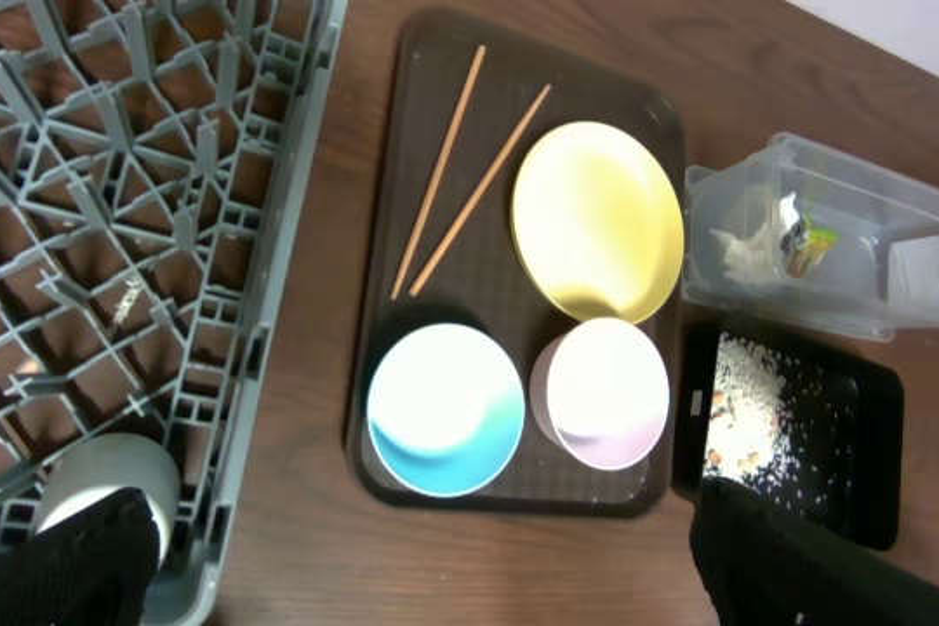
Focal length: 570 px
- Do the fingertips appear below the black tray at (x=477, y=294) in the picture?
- Yes.
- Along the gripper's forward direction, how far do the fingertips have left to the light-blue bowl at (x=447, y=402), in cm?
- The light-blue bowl at (x=447, y=402): 29.8 cm.
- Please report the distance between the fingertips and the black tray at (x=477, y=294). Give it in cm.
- That's about 38.2 cm.
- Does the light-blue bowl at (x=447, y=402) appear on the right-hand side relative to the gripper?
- yes
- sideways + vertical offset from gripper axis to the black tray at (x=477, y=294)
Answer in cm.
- The alignment correction needed for the black tray at (x=477, y=294) in the gripper's own frame is 5.2 cm to the right and 12.1 cm down.
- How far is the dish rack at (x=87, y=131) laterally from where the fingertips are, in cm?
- 21.4 cm to the left, roughly.
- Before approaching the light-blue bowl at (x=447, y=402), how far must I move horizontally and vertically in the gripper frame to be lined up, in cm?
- It's 2.6 cm to the right and 18.6 cm down.
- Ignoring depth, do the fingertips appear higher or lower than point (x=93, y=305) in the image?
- In the image, the fingertips appear lower than point (x=93, y=305).
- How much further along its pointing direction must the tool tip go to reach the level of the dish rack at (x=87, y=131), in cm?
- Around 31.0 cm forward.
